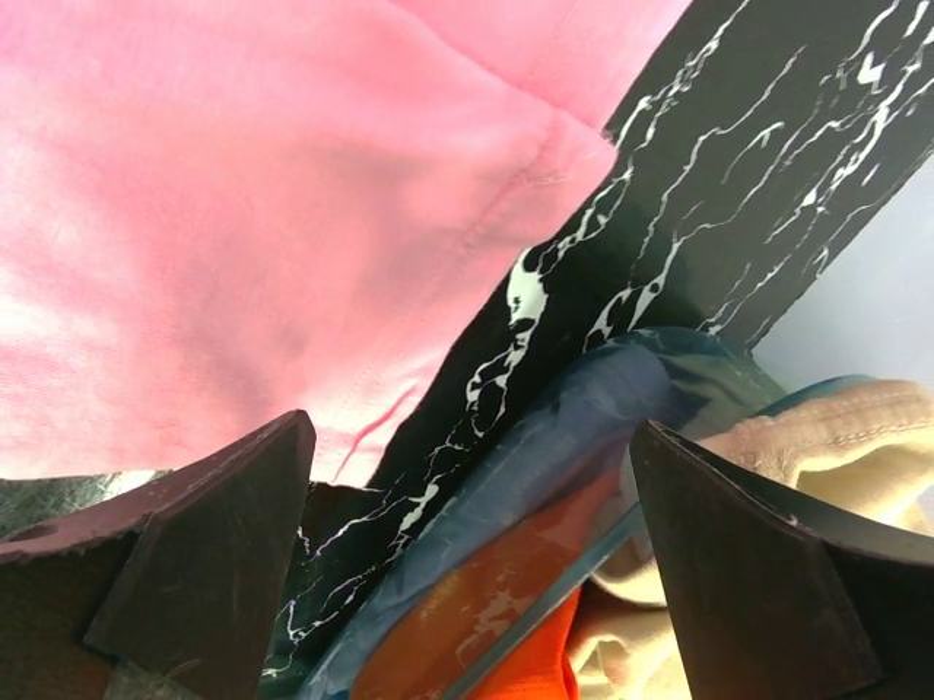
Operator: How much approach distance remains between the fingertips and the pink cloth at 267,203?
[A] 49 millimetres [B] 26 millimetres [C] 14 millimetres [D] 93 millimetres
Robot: [B]
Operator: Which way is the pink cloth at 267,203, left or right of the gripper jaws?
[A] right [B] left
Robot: [B]
